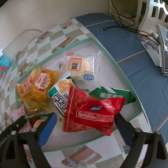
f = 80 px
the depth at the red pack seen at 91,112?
approx. 10.1 cm

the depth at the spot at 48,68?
approx. 22.2 cm

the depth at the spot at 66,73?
approx. 14.9 cm

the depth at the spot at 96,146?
approx. 13.1 cm

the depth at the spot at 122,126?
approx. 7.1 cm

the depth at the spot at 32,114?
approx. 14.3 cm

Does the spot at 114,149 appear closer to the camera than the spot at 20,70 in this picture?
yes

